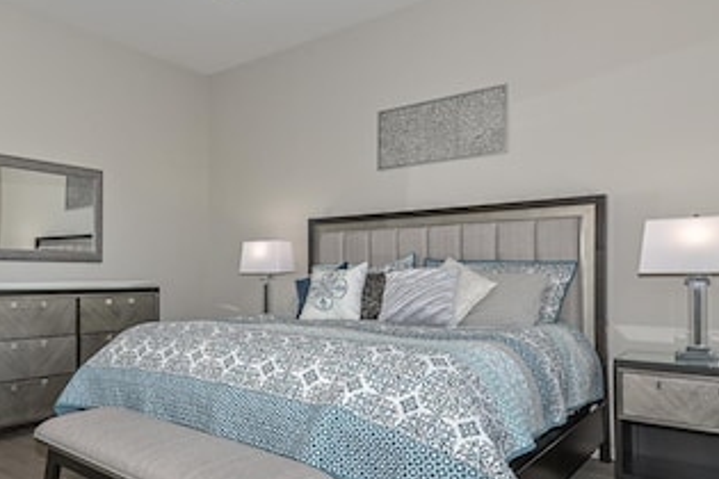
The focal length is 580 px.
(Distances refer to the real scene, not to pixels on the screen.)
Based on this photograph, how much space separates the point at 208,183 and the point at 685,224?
3.79 metres

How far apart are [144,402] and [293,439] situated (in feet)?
2.63

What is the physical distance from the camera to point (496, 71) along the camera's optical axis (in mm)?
4190

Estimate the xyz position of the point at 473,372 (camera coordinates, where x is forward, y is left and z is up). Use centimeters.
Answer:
(212, -35, -46)

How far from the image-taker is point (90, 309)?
12.3ft

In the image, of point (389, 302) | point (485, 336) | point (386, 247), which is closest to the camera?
point (485, 336)

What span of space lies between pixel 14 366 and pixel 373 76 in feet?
10.9

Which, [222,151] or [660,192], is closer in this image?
[660,192]

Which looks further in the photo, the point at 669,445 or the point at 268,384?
the point at 669,445

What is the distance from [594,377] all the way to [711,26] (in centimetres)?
191

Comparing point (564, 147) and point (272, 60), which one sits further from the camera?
point (272, 60)

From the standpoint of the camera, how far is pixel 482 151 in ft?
13.7

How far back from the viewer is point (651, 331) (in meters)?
3.66

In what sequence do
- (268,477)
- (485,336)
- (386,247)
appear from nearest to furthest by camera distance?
(268,477) → (485,336) → (386,247)

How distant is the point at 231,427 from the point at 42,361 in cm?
204

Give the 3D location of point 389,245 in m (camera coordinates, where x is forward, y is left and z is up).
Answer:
(4.36, -0.15, -0.05)

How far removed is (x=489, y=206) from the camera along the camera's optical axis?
407 centimetres

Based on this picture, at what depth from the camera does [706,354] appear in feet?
10.5

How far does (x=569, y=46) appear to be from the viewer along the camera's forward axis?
3.98 metres

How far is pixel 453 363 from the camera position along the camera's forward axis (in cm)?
209

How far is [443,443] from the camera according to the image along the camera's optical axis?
1.84 m

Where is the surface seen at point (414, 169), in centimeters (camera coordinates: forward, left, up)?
(443, -32, 48)

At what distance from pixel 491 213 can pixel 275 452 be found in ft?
8.10
